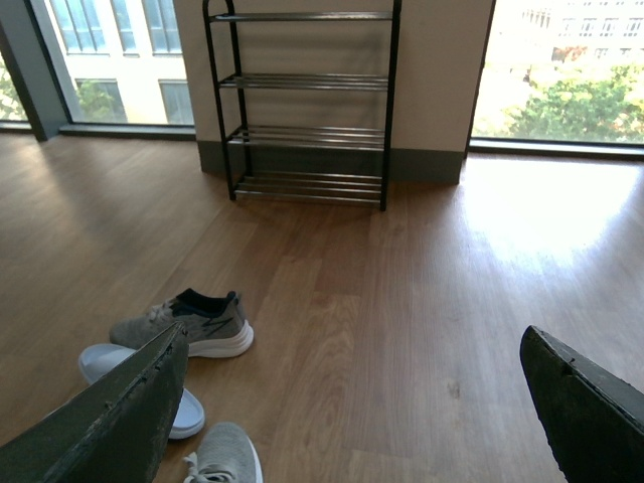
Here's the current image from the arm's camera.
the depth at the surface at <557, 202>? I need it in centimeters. About 129.5 centimeters.
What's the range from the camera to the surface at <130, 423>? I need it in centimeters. About 7.2 centimeters.
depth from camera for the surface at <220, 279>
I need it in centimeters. About 94.9 centimeters.
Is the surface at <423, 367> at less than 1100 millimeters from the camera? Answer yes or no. Yes.
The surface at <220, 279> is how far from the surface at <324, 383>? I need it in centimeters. About 38.5 centimeters.
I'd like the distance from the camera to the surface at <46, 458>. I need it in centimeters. About 5.8 centimeters.
